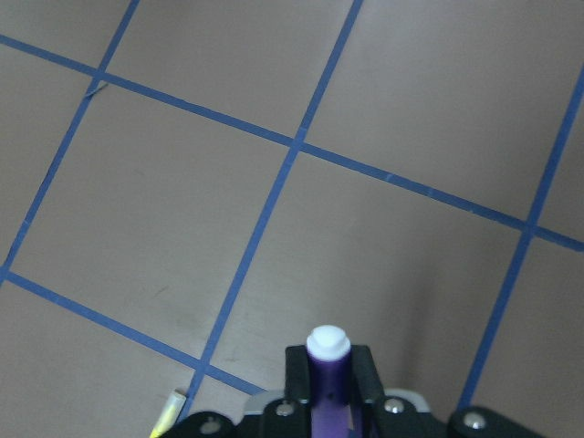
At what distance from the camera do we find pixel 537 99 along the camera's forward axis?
418 mm

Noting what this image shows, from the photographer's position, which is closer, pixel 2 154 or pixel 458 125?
pixel 458 125

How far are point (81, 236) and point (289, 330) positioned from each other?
0.791 feet

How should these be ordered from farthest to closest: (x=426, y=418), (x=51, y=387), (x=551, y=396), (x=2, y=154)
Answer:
(x=2, y=154)
(x=51, y=387)
(x=551, y=396)
(x=426, y=418)

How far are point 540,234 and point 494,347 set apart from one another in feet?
0.376

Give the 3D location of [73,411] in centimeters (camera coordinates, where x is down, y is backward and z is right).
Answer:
(19.0, -42.0, -22.0)

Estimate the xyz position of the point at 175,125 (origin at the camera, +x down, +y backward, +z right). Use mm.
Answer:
(-102, -455, -128)

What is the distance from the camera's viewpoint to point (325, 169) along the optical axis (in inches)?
16.96

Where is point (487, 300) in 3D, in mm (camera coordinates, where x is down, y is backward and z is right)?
(75, -396, 181)

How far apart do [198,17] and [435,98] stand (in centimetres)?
27.3

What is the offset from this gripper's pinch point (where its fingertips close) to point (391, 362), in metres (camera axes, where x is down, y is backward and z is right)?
(0.076, -0.237, 0.079)

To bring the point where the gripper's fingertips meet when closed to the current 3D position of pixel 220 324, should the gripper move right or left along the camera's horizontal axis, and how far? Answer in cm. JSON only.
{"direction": "left", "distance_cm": 8.6}

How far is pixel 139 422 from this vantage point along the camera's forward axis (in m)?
0.412

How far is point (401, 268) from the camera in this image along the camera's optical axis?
408 millimetres

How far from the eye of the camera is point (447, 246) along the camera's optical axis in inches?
16.01

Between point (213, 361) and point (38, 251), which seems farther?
point (38, 251)

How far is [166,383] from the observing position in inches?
16.34

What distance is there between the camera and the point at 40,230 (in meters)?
0.454

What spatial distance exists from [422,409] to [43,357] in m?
0.442

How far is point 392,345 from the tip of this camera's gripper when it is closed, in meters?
0.259

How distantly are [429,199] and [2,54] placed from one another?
0.510 metres

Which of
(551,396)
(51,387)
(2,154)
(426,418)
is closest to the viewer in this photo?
(426,418)

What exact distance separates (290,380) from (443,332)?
30.8 cm

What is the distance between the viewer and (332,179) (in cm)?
42.8

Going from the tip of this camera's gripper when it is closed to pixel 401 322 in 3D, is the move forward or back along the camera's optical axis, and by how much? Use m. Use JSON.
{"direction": "forward", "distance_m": 0.241}

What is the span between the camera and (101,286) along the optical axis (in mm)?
437

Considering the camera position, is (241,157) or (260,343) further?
(241,157)
